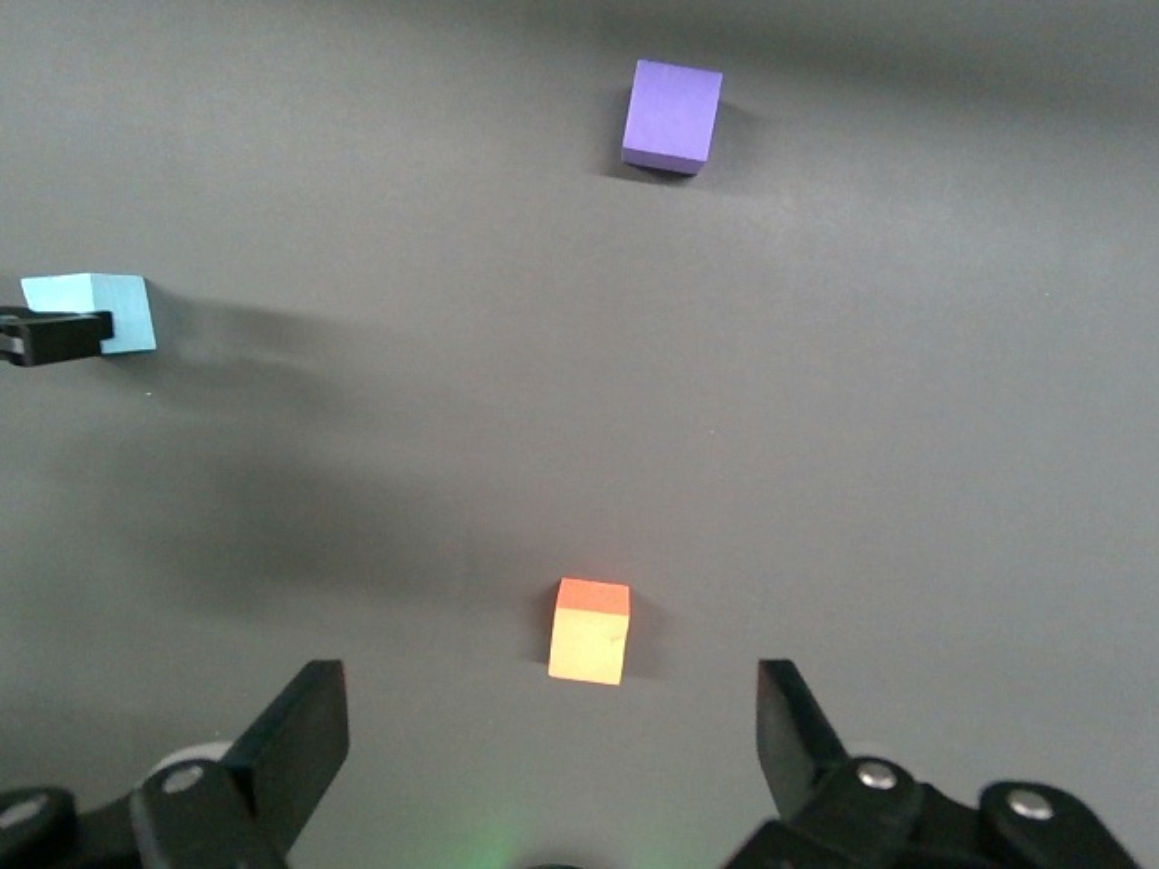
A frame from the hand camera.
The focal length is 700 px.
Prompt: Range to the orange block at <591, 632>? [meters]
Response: 0.575

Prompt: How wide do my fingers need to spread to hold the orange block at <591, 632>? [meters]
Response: 0.062

